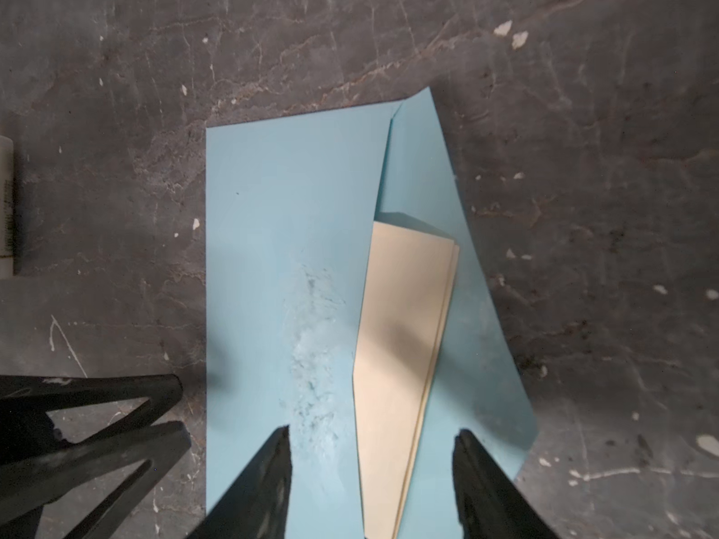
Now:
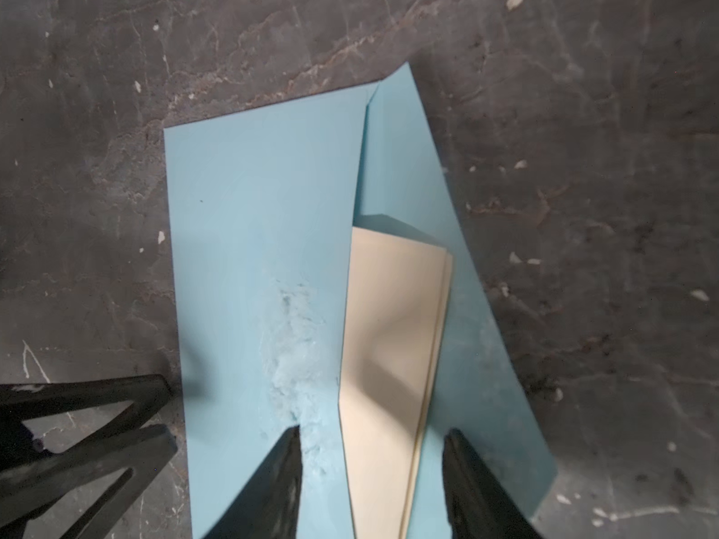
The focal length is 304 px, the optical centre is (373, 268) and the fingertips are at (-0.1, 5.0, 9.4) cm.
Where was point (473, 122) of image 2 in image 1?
[481, 138]
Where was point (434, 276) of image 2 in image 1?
[443, 263]
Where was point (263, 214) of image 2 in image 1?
[293, 207]
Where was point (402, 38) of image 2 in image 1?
[423, 65]
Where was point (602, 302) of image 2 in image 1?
[582, 293]
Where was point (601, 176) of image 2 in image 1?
[584, 189]
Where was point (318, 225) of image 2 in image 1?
[342, 219]
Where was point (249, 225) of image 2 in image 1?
[279, 216]
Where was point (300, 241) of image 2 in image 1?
[325, 233]
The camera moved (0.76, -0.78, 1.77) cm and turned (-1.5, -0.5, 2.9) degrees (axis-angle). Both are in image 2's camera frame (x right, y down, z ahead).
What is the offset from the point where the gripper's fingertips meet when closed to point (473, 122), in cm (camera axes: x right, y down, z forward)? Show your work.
In image 1: (481, 138)
Lens distortion: small
Corrected for the turn = (481, 138) rotated by (1.5, 0.5, -2.9) degrees = (478, 123)
Shift in x = 478 - 473 = 5 px, too small to triangulate
Depth ≈ 9.9 cm
Right of the camera ≈ 3.3 cm
Down from the camera ≈ -4.5 cm
Offset = (right, down, depth) - fingertips = (3.3, -4.5, 9.9) - (-0.1, 5.0, 9.4) = (3.4, -9.5, 0.5) cm
Between the fingers? no
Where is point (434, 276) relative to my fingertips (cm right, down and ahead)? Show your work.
In image 1: (443, 263)
Lens distortion: small, but non-square pixels can throw off triangulation
Depth ≈ 10.6 cm
Right of the camera = (x - centre x) * depth / focal length = (434 - 373) * 10.6 / 304 = 2.1 cm
Down from the camera = (y - centre y) * depth / focal length = (276 - 268) * 10.6 / 304 = 0.3 cm
Offset = (right, down, depth) - fingertips = (2.1, 0.3, 10.6) - (-0.1, 5.0, 9.4) = (2.2, -4.7, 1.2) cm
Between the fingers? no
